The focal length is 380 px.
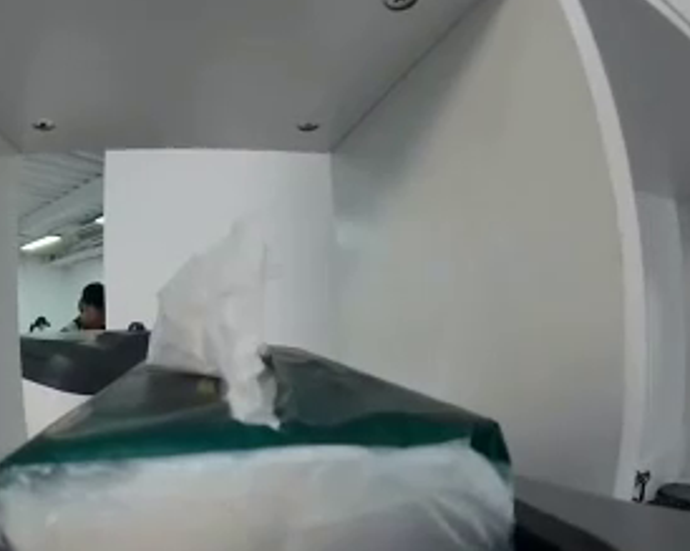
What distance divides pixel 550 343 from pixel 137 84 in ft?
0.769

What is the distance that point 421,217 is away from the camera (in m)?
0.210

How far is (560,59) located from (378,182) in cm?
13.9

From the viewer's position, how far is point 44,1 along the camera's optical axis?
104 mm

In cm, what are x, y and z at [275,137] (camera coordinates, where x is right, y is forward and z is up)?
(-5.0, 28.3, 10.8)

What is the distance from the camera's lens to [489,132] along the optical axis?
161 mm

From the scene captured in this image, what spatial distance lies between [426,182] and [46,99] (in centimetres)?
22.2

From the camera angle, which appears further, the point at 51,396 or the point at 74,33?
the point at 51,396

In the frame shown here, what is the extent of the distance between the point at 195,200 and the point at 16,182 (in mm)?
902

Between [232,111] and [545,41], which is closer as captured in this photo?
[545,41]

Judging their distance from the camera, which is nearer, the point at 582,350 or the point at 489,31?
the point at 582,350

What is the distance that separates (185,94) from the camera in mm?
200

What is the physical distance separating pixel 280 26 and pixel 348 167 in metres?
0.140

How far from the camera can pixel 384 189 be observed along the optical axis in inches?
9.61

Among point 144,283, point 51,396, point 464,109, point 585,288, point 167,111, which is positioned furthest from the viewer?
point 144,283

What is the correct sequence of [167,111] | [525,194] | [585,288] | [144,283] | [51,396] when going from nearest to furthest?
[585,288] < [525,194] < [167,111] < [51,396] < [144,283]

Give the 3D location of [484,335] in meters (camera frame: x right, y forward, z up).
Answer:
(0.062, 0.169, -0.026)

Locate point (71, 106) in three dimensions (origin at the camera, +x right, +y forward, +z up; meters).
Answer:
(-0.159, 0.181, 0.107)

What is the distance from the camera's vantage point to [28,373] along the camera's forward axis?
591mm

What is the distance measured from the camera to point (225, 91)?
20.7cm

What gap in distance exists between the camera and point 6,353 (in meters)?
0.184

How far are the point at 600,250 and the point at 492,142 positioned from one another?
2.56 inches

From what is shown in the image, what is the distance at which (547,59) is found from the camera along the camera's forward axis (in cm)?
13.0
